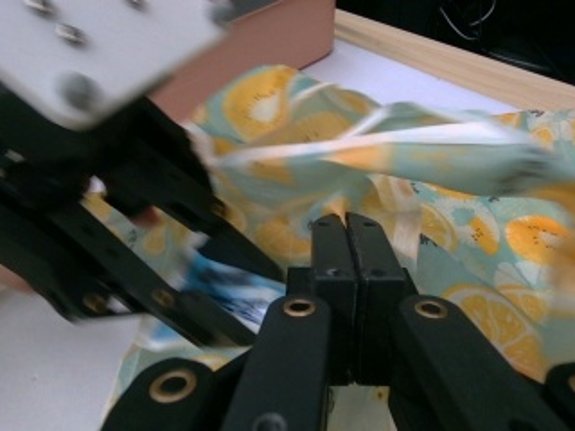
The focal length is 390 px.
extra depth of the bag at <480, 234> over the tube at <229, 281>: 4 centimetres.
line length the tube at <229, 281> to the bag at <480, 234>: 14 centimetres.
deeper object, the point at <367, 281> vs the point at <514, 58>: The point at <514, 58>.
distant one of the point at <18, 212>, the point at <559, 130>: The point at <559, 130>.
